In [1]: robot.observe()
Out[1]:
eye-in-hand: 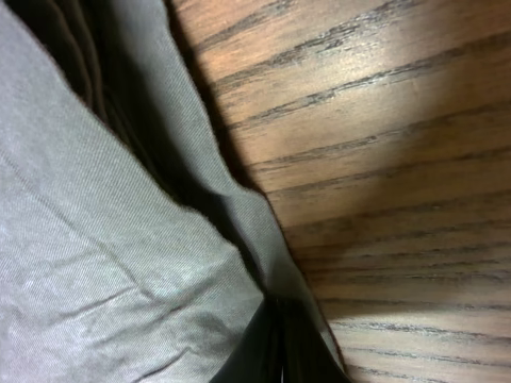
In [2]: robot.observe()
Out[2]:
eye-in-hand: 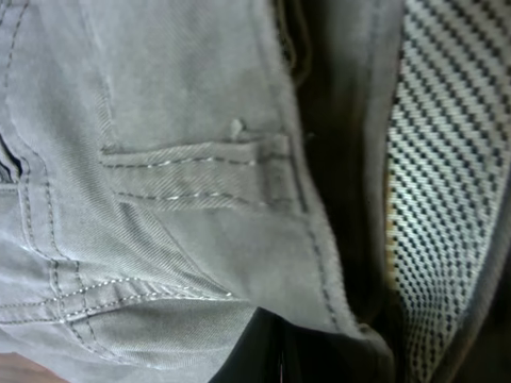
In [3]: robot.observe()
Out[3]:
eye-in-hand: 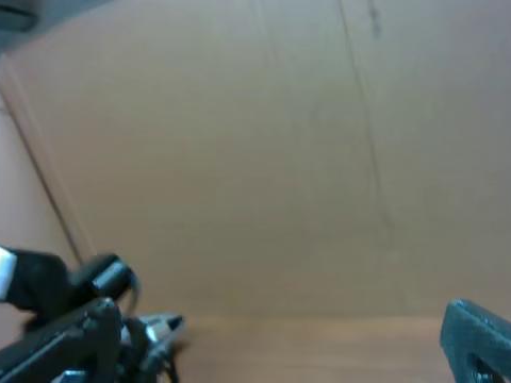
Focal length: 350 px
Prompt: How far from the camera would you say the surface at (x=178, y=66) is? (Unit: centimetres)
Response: roughly 73.2 centimetres

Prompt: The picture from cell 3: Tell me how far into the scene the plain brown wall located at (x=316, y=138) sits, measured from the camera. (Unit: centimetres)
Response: roughly 64.4 centimetres

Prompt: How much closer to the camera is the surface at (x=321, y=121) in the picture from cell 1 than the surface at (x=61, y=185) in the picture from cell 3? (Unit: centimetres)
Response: 94.5 centimetres

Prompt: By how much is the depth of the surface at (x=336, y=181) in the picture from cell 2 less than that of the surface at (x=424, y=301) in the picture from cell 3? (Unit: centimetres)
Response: 57.1 centimetres

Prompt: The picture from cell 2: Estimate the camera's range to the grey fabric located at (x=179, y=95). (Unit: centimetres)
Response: roughly 7.6 centimetres

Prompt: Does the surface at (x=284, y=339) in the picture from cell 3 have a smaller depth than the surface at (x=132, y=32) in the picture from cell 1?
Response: nope

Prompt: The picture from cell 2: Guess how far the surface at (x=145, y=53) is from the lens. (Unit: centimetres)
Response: roughly 7.8 centimetres

